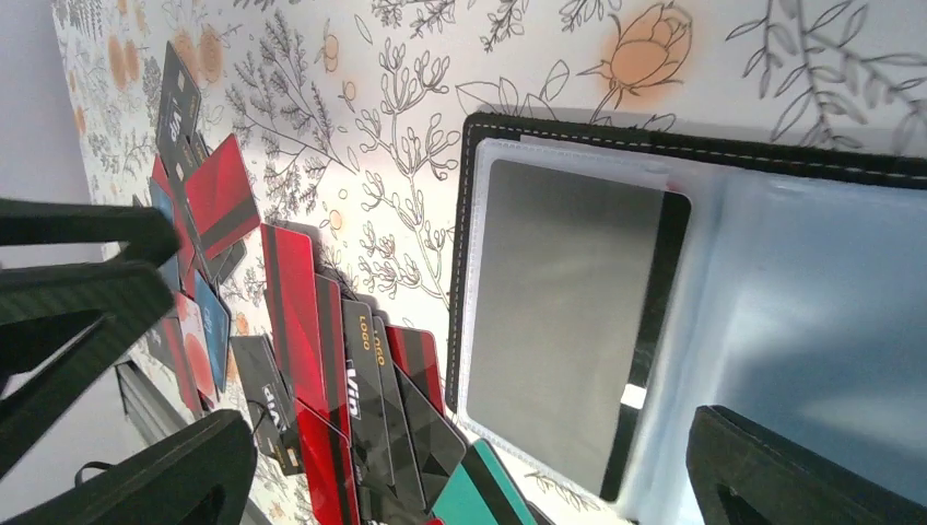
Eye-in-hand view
[request] Moving the blue card located at (213, 311) away from the photo's centre by pushing: which side is the pusher on, right or left?
[reply] right
[request] If the blue card located at (213, 311) were reflected across the gripper in the camera view, which side of the gripper would it end up on, left or right?
[reply] right
